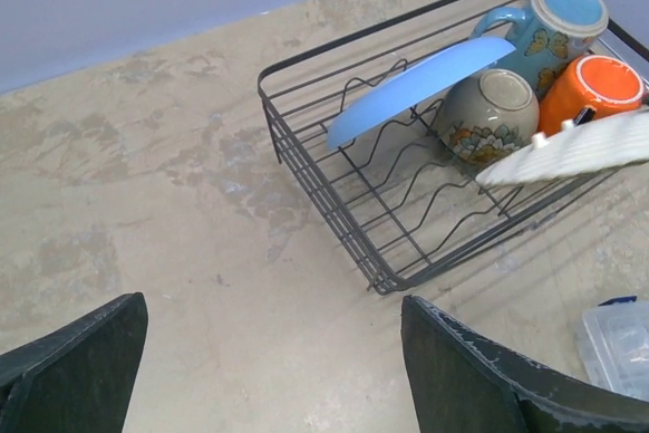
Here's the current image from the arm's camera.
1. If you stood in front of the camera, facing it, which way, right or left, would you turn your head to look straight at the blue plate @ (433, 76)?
left
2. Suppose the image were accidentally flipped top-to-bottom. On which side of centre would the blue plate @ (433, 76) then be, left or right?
right
